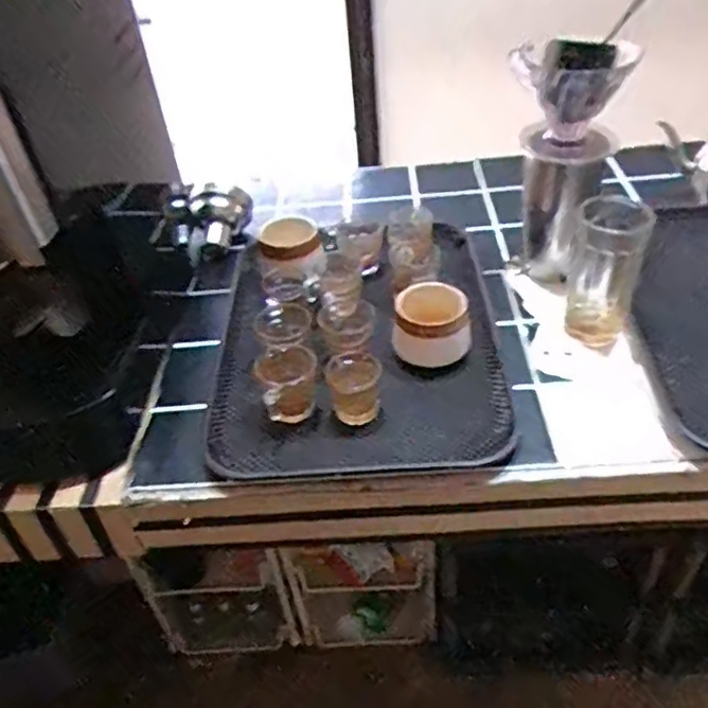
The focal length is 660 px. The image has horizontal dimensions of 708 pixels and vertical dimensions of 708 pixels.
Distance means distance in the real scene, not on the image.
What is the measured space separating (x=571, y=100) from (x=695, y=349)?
271 millimetres

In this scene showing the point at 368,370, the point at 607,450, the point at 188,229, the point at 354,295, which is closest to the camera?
the point at 607,450

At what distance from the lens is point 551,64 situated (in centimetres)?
64.9

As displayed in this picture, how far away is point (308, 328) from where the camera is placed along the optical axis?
2.169ft

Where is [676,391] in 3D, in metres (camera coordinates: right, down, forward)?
(0.306, 0.036, 0.622)

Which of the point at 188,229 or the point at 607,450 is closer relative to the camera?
the point at 607,450

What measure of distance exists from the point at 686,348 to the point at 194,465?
1.602 feet

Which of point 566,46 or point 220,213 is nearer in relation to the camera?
point 566,46

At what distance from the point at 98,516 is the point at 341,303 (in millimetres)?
319

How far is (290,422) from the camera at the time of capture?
0.62 metres

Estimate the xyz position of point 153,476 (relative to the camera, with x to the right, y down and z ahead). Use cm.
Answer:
(-18.6, 11.3, 60.7)

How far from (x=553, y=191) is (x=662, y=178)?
0.838 ft

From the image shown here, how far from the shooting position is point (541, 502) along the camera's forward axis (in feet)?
1.95

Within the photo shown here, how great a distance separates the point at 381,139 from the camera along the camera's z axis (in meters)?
2.08

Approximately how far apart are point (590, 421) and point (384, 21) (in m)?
1.54

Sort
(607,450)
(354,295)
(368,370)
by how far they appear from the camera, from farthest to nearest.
(354,295)
(368,370)
(607,450)

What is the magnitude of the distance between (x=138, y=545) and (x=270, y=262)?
335 millimetres

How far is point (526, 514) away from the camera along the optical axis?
606 millimetres

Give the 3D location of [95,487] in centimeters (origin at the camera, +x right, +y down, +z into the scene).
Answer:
(-24.0, 12.3, 60.8)

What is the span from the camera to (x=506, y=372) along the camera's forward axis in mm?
651

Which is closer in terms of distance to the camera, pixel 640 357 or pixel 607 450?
pixel 607 450

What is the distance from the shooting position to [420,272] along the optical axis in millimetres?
718

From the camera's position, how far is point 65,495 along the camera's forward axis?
0.60 m
